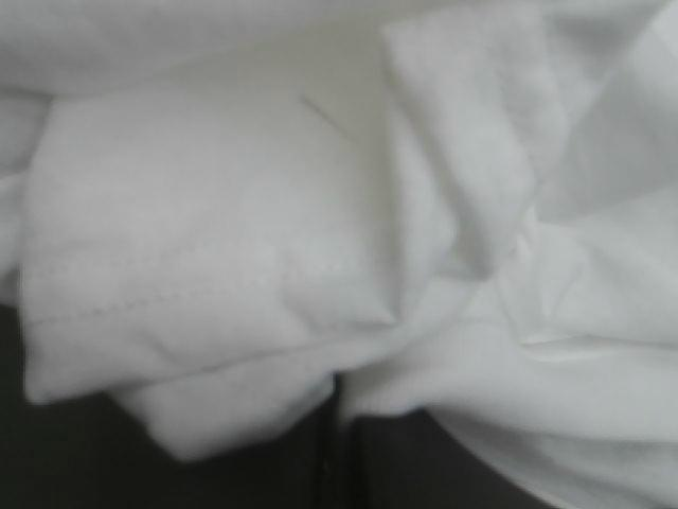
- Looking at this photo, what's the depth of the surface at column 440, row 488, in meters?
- 0.062 meters
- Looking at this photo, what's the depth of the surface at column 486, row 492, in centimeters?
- 6.1 centimeters
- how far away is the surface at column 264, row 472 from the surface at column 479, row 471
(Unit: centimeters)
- 2.7 centimeters
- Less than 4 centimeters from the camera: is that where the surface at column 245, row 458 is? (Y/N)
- N
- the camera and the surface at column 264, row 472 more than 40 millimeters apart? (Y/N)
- Y
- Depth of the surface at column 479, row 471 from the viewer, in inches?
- 2.6 inches
